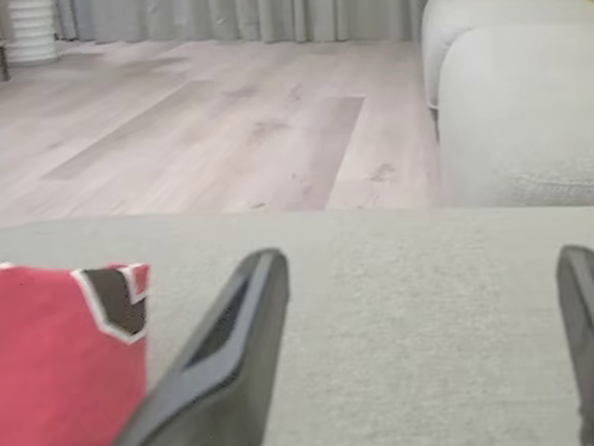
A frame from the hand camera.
- What's the depth of pixel (100, 201) in this frame?
- roughly 5.3 ft
- In this picture, how far from the camera is pixel (137, 117)?
- roughly 7.6 ft
- How much distance separates the camera from pixel (144, 113)?
- roughly 7.7 ft
- depth from camera for pixel (342, 373)
- roughly 1.0 ft
- Let me know the depth of pixel (244, 158).
- roughly 6.1 ft
